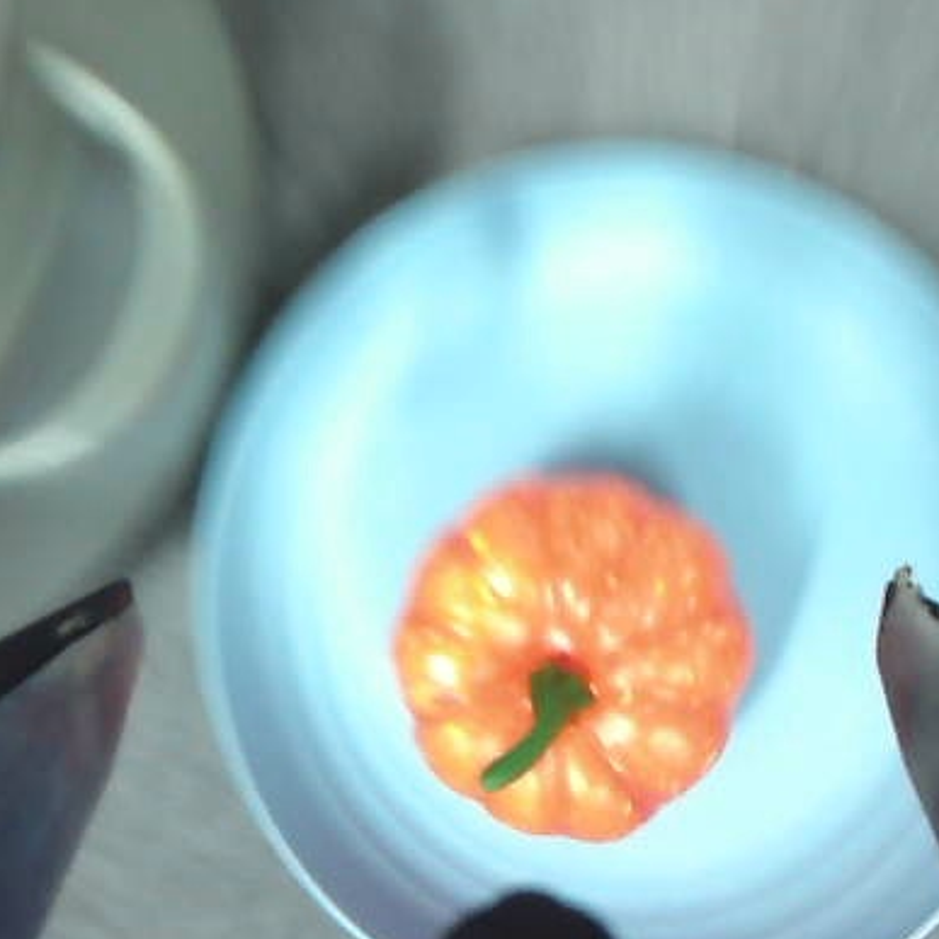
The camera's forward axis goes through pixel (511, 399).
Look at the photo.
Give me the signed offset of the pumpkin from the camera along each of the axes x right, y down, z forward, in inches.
(0.5, 2.0, 8.8)
